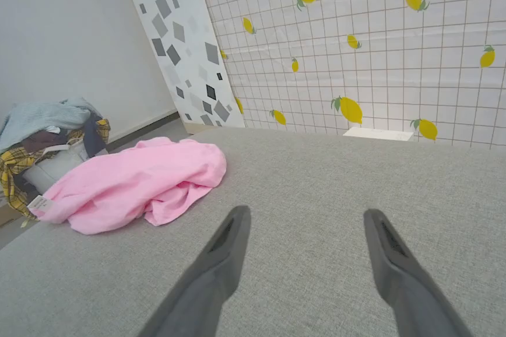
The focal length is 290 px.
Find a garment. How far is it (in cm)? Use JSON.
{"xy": [150, 179], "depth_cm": 34.8}
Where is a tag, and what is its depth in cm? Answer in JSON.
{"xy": [41, 203], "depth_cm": 39.7}
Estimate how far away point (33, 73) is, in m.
1.437
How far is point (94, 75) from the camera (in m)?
1.648
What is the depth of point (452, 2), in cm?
66.3
